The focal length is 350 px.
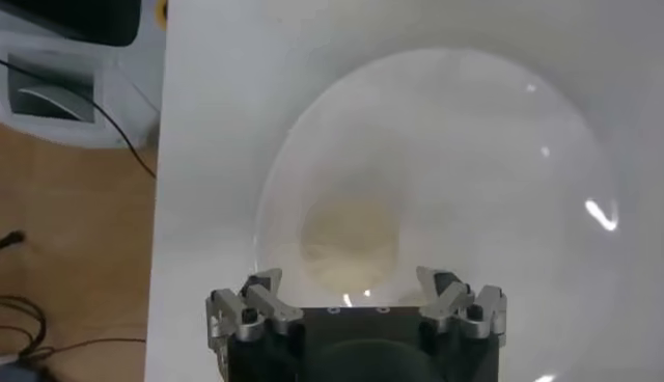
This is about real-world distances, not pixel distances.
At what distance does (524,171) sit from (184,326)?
312 millimetres

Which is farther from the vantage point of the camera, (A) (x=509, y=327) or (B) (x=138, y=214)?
(B) (x=138, y=214)

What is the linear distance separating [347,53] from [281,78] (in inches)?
2.24

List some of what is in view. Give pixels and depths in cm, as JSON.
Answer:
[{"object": "plate", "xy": [498, 156], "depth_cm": 29.4}]

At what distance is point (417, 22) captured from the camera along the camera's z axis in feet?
0.932

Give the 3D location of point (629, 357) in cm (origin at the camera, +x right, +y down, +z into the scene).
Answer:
(26.9, 14.9, 31.4)

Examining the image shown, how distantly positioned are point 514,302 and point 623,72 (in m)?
0.226

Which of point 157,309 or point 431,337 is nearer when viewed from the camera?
point 431,337

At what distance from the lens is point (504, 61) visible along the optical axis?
11.29 inches

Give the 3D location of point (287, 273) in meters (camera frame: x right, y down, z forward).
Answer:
(-0.039, 0.063, 0.277)

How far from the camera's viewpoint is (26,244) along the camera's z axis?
3.131 feet

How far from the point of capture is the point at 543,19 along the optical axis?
0.294 m

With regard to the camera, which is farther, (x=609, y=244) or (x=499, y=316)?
(x=609, y=244)

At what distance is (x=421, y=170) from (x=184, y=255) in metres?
0.205

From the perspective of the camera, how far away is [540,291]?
11.92 inches

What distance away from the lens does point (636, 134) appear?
1.008 feet

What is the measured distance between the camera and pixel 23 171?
3.102ft

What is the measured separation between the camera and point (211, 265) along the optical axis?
27.5cm
